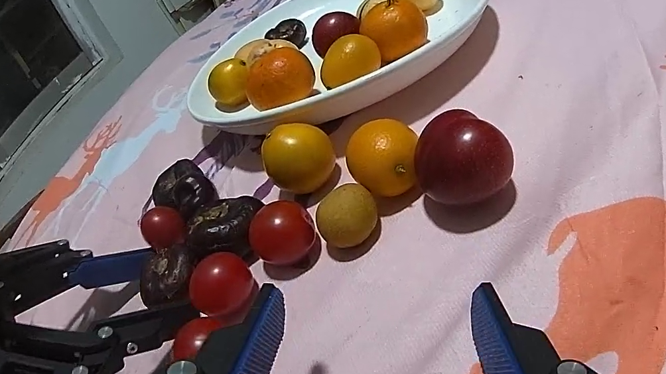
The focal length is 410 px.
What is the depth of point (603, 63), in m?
0.205
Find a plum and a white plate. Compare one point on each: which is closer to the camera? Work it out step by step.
Plum: pixel (465, 156), depth ~ 15.2 cm
White plate: pixel (366, 91), depth ~ 21.6 cm
Compare the depths: 15.2 < 21.6
Closer to the camera: plum
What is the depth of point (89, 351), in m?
0.125
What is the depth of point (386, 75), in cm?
20.9
